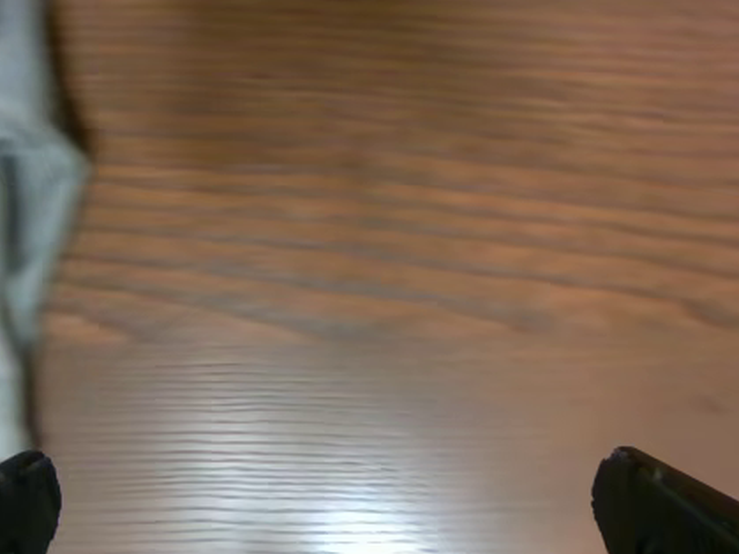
### What depth does the camera see the point at (559, 514) at in meters? Reply in plain English.
From where the picture was taken, the point at (559, 514) is about 0.262 meters away.

### How far does the camera sit from the point at (233, 426) in meters? Reply in plain English.
In camera coordinates, the point at (233, 426) has a depth of 0.240 meters.

### How far off is the point at (226, 420) from whoever took this picture in meters? Reply in plain English.
The estimated depth of the point at (226, 420) from the camera is 0.239 meters.

### So how far away from us is the point at (570, 443) in this picture in meters? Reply in plain English.
In this image, the depth of the point at (570, 443) is roughly 0.259 meters.

